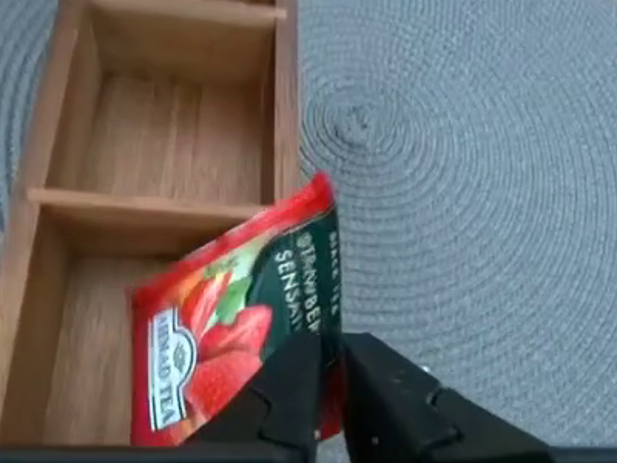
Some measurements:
In the plane at right angles to the fingers, the tool must move to align with the wooden tray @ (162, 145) by 0.056 m left and 0.028 m up.
For the fingertips to be even with the wooden tray, the arm must advance 0.102 m.
